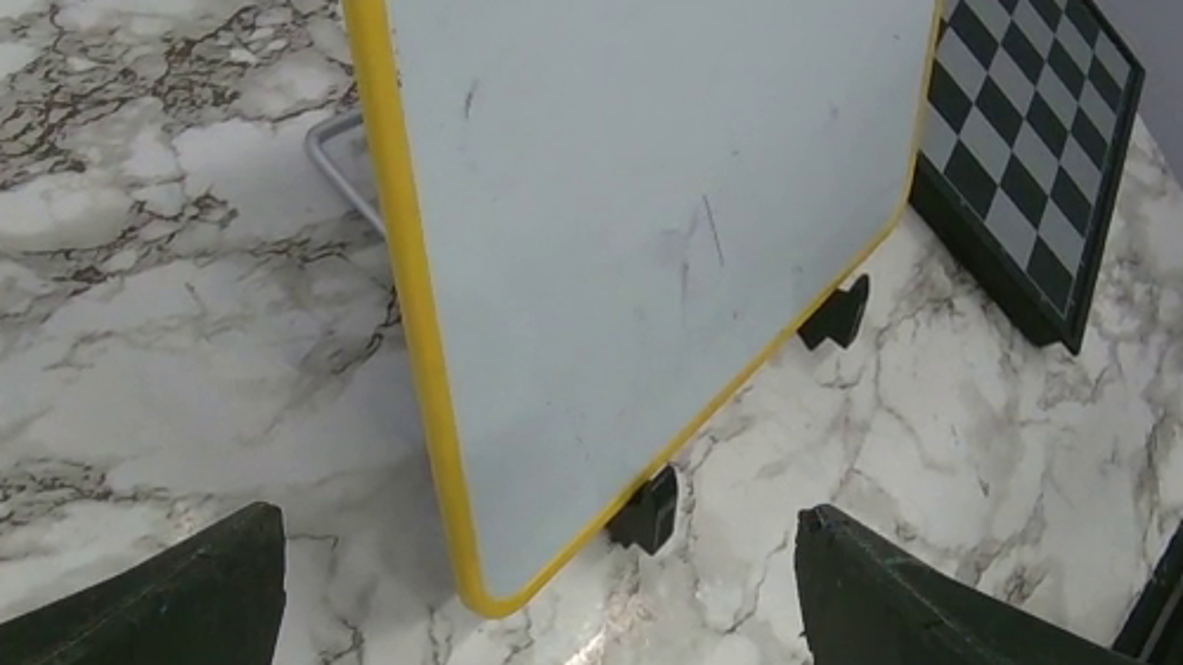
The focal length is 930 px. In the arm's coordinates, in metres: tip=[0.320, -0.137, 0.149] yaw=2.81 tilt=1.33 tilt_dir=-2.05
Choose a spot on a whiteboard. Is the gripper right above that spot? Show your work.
Whiteboard: at (640, 48)
Going straight down, the gripper lands at: (310, 648)
Offset right in the picture ≈ 0.029 m
Offset up in the picture ≈ 0.123 m
Picture right, in the arm's axes = (cos(yaw), sin(yaw)) = (cos(2.81), sin(2.81)) = (-0.946, 0.326)
Picture up, in the arm's axes = (-sin(yaw), cos(yaw)) = (-0.326, -0.946)
Move = offset right × picture right + offset up × picture up = 0.029 × (-0.946, 0.326) + 0.123 × (-0.326, -0.946) = (-0.068, -0.107) m
Target = tip + move = (0.320, -0.137) + (-0.068, -0.107) = (0.252, -0.244) m
Length of the move = √((-0.068)² + (-0.107)²) = 0.127 m
Lined up (within 0.02 m)? 0.127 ≥ 0.02, so no
